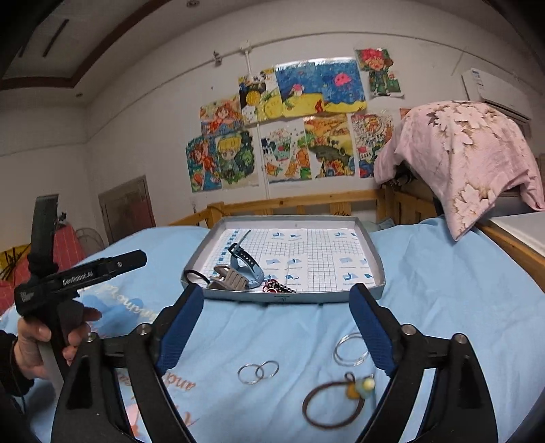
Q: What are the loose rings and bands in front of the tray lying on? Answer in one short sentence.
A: They are lying on a light blue cloth.
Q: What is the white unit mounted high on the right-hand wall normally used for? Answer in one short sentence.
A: It looks like an air conditioner, which is used to cool a room.
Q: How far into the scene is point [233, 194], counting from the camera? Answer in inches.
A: 51.8
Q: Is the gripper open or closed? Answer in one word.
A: Open
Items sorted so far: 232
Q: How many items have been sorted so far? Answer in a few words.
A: 232 items
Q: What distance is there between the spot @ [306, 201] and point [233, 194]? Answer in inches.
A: 18.7
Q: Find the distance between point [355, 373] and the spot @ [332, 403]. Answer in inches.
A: 1.7
